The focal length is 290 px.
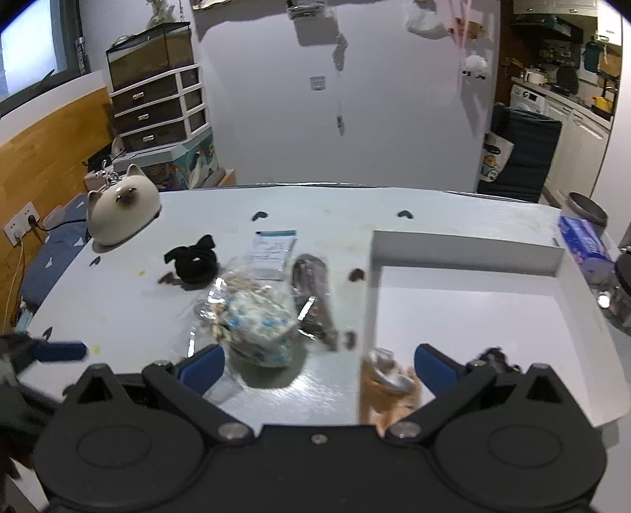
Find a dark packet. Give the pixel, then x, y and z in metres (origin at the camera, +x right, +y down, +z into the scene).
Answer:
(316,300), at (-0.006, 0.032, 0.350)

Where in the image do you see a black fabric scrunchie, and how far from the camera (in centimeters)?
(195, 261), 39.1 centimeters

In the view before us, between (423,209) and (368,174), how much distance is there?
72.7 cm

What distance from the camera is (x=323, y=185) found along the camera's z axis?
0.573m

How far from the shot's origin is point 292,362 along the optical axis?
0.308 meters

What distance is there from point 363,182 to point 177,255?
965 millimetres

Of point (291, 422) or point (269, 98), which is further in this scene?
point (269, 98)

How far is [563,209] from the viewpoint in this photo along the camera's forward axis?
44.5cm

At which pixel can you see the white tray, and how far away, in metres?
(465, 253), 0.374 metres

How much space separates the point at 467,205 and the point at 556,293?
0.806 feet

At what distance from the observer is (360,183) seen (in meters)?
1.195

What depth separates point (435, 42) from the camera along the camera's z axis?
0.729 metres

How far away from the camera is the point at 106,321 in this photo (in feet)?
1.162

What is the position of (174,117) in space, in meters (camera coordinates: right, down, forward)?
(-0.531, -0.566, 0.849)

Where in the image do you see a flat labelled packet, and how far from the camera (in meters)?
[272, 253], 0.421 meters

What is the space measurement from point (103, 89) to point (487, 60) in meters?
1.654

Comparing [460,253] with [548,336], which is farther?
[460,253]

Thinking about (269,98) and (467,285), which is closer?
(467,285)

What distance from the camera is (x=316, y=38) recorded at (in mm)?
797

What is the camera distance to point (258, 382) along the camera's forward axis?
0.954ft

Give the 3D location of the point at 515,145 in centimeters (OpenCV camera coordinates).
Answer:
(83.5, -55.4, 96.9)
